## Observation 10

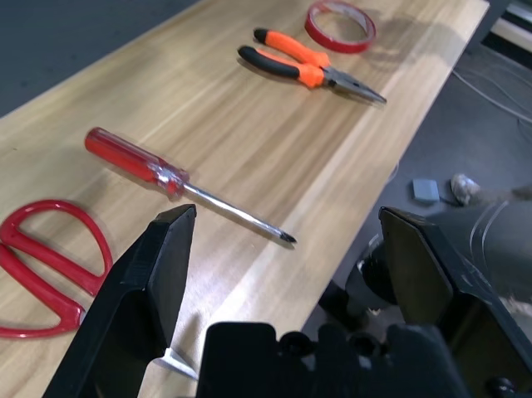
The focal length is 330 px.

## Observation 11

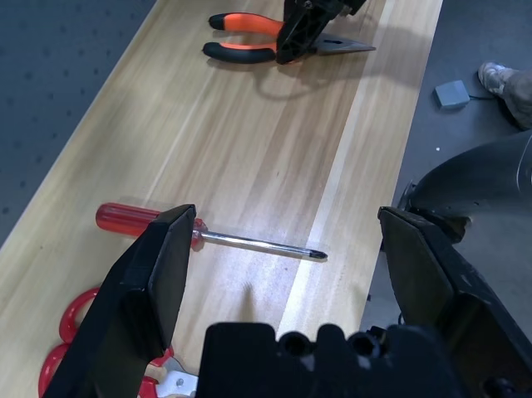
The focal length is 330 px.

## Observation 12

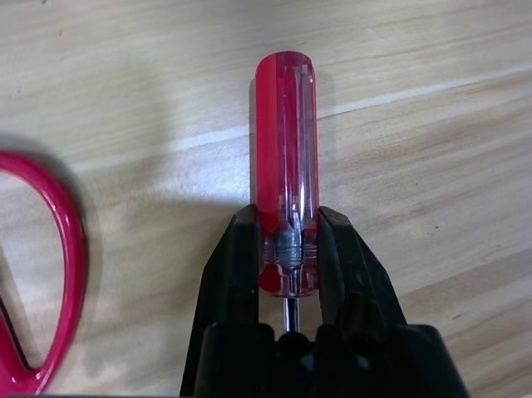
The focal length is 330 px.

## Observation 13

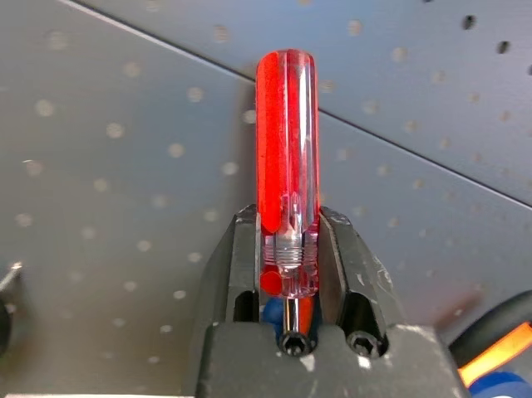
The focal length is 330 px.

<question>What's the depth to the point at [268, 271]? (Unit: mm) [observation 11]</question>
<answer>Along the camera's viewing axis, the point at [268, 271] is 248 mm out.</answer>
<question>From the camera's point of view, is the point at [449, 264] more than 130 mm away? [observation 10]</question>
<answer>No.</answer>
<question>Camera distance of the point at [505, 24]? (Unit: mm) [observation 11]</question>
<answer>The point at [505, 24] has a depth from the camera of 1031 mm.</answer>
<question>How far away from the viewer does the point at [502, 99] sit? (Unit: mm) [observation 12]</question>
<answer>The camera sees the point at [502, 99] at a depth of 146 mm.</answer>
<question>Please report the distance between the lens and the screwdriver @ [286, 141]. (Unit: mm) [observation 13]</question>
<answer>Seen from the camera, the screwdriver @ [286, 141] lies at a depth of 110 mm.</answer>
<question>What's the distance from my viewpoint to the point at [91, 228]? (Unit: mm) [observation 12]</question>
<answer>Measured from the camera, the point at [91, 228] is 118 mm away.</answer>
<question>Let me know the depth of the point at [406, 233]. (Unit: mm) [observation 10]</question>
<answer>In camera coordinates, the point at [406, 233] has a depth of 104 mm.</answer>
